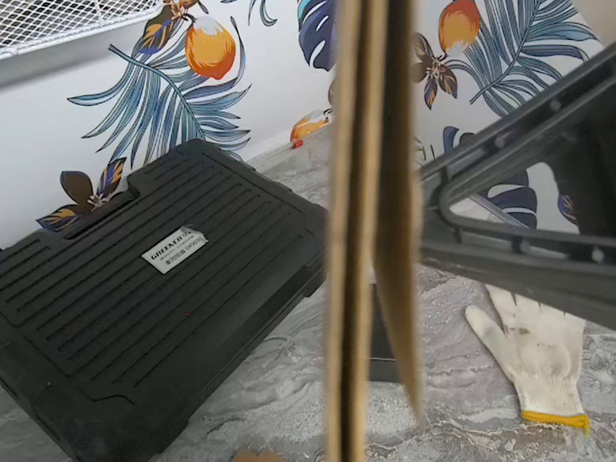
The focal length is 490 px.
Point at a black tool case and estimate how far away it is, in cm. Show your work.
Pixel: (117, 313)
Edge pixels: (19, 402), (257, 173)
Size in the image = sqrt((257 - 19)^2 + (402 - 173)^2) = 330 px
Real size: about 35.4 cm
Depth = focal length * real size / size in the image = 490 * 35.4 / 330 = 52.6 cm
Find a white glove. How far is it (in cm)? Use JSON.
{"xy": [535, 347], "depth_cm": 59.9}
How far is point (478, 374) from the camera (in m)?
0.574
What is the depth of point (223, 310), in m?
0.508
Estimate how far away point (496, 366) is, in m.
0.584
